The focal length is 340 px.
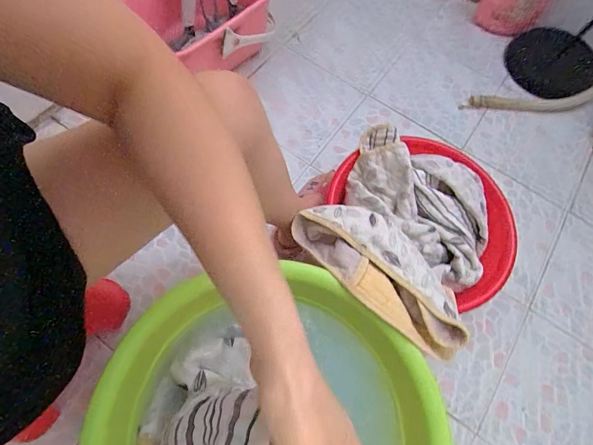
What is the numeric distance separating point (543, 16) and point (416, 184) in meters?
0.71

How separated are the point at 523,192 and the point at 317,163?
0.52m

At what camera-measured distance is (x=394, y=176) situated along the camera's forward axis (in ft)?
2.20

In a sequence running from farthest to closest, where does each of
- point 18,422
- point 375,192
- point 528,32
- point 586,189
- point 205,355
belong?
point 528,32, point 586,189, point 375,192, point 205,355, point 18,422

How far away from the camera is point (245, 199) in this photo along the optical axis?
0.778ft

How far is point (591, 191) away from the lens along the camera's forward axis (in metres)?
0.91

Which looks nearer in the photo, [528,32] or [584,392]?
[584,392]

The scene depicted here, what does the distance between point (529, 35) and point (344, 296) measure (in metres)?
1.00

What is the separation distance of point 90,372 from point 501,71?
1.29 m

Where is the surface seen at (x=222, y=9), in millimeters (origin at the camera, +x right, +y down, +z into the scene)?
(-186, -528, 827)

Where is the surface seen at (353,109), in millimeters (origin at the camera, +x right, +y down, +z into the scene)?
(156, -312, 938)

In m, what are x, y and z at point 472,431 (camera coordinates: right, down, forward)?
(0.334, 0.399, 0.664)

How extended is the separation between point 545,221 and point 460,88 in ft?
1.36

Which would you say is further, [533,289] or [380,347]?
[533,289]

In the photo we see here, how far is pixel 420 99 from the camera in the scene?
3.147 feet

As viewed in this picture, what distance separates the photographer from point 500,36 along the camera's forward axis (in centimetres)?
103.9

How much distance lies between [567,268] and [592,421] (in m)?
0.32

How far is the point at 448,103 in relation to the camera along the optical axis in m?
0.96

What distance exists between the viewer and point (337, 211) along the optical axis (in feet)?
1.99

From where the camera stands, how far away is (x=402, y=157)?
2.176ft

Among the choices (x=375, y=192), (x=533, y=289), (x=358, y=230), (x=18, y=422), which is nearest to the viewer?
(x=18, y=422)

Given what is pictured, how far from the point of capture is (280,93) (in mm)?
1020
